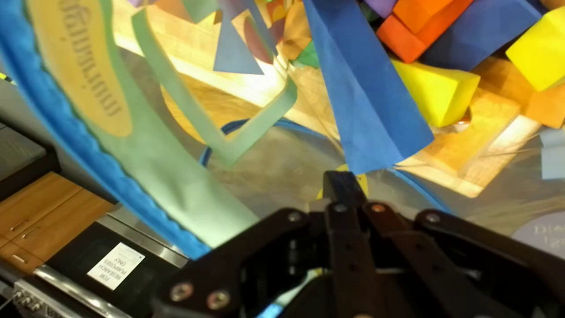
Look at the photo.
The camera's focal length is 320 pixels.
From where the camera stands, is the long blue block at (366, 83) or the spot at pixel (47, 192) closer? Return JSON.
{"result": "long blue block at (366, 83)"}
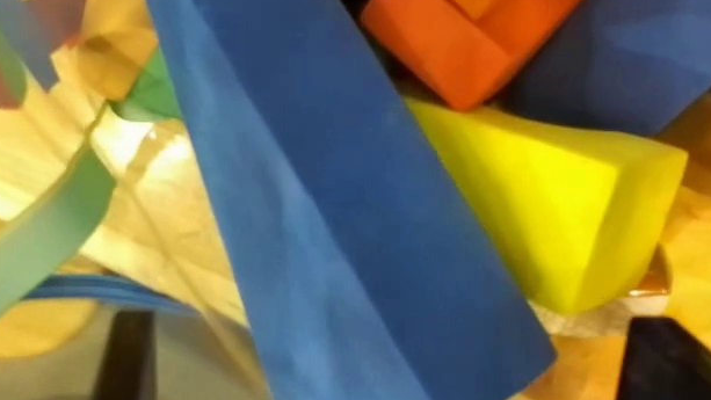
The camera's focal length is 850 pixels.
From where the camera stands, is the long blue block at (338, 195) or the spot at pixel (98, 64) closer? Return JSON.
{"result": "long blue block at (338, 195)"}
